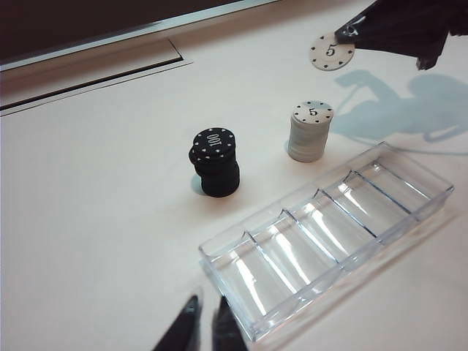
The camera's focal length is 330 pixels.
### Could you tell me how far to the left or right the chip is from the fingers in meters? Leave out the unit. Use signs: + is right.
0.085

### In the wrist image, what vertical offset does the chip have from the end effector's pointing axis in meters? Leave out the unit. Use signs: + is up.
0.034

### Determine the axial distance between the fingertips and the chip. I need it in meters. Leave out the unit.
0.236

